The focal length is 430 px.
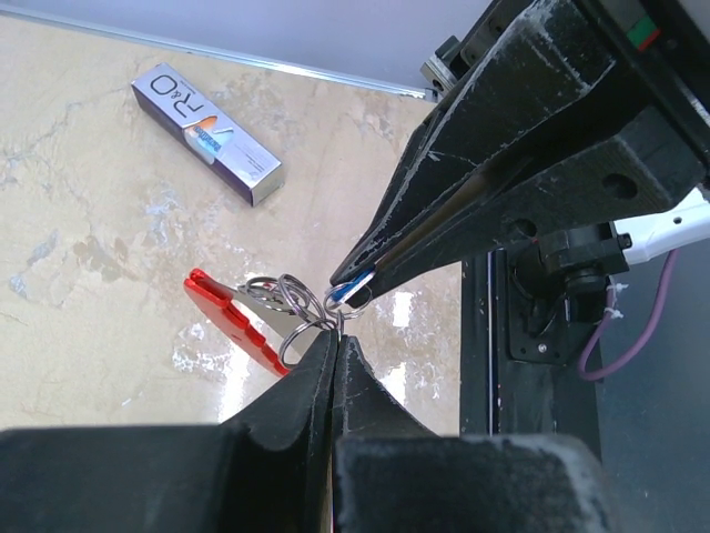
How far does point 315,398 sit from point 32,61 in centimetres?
62.5

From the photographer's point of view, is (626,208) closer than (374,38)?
Yes

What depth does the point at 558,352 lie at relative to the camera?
0.47m

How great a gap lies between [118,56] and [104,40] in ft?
0.10

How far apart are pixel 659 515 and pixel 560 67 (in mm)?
523

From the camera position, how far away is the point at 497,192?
12.6cm

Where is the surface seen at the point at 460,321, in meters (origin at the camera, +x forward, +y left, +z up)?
(0.484, -0.110, -0.057)

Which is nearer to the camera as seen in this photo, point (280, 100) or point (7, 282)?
point (7, 282)

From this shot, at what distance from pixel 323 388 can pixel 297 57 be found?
0.59 m

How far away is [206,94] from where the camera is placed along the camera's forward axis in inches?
20.87

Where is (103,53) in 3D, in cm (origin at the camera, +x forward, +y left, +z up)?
(52.7, 31.8, 26.6)

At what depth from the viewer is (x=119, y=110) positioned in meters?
0.50

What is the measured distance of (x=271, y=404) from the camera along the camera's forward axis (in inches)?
3.38

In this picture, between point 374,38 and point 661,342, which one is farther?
point 374,38

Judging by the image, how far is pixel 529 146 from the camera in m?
0.12

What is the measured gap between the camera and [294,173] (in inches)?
20.17

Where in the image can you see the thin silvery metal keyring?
[286,298]

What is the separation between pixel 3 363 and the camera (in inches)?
15.45
